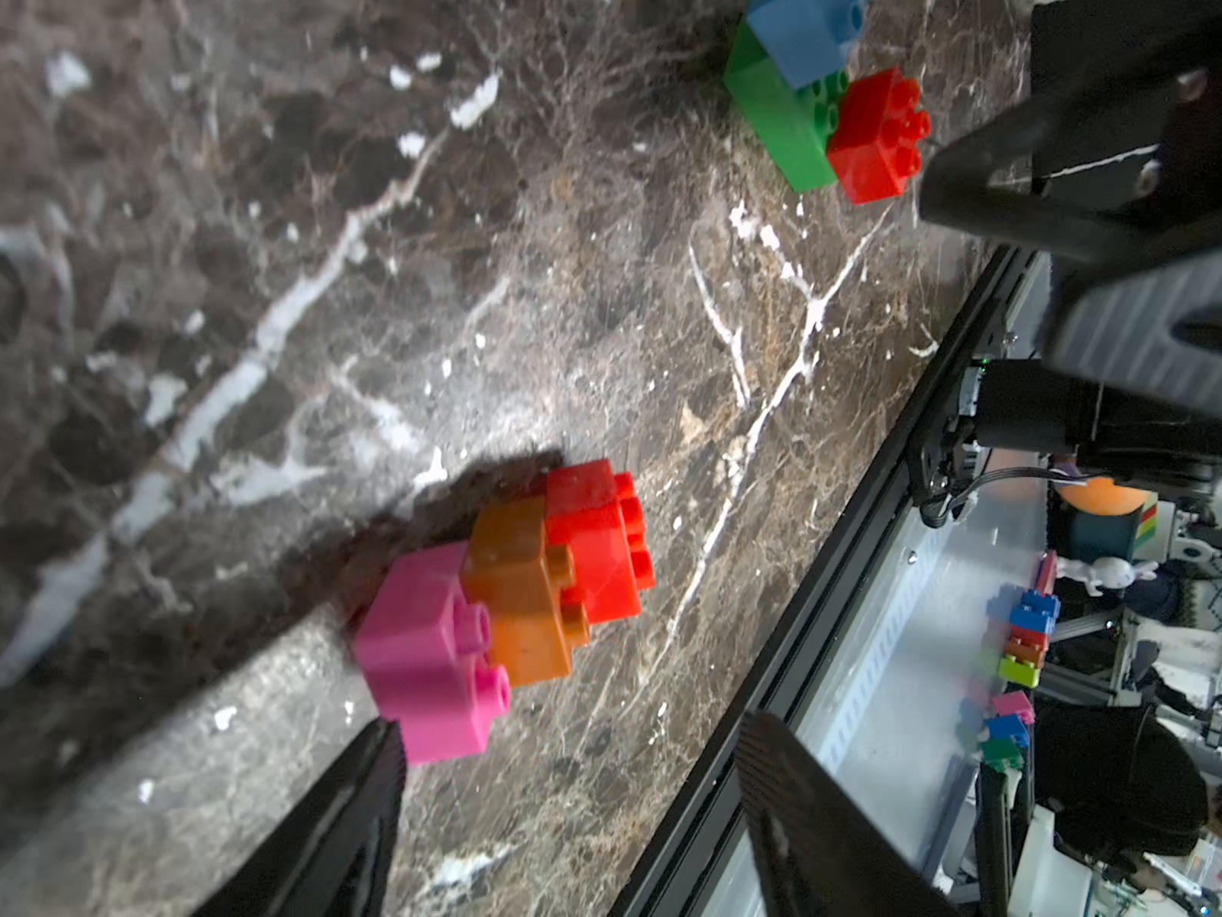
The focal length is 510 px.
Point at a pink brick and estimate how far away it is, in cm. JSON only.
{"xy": [425, 659], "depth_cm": 10.3}
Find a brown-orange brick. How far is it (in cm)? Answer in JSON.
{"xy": [517, 590], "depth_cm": 11.7}
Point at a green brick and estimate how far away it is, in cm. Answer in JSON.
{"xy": [780, 120], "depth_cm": 19.7}
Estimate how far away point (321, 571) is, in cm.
11.9
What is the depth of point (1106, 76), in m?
0.112
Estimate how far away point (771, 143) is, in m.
0.208
